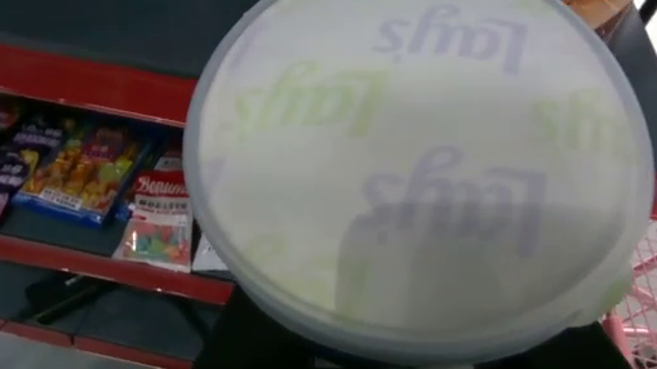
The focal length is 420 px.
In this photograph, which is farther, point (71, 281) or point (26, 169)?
point (71, 281)

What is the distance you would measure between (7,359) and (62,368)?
13.6 centimetres

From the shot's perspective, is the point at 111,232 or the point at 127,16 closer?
the point at 127,16

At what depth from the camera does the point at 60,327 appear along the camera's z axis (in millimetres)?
1016

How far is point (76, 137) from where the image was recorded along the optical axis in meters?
0.791

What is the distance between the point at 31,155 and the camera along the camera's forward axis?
78.2 cm

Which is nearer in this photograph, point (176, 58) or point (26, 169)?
point (176, 58)

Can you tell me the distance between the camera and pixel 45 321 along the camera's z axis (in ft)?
3.342

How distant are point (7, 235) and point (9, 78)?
463 mm

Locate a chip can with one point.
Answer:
(418, 159)

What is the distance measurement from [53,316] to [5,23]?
0.867 m

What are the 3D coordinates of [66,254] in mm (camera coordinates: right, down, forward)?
(-423, 114, 709)

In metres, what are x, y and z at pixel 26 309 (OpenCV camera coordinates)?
(-0.699, 0.290, 1.022)

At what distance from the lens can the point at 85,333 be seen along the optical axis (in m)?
1.010

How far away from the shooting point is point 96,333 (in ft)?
3.313

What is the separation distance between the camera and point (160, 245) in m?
0.694

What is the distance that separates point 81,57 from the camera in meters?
0.354

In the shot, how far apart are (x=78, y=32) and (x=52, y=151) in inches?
19.57
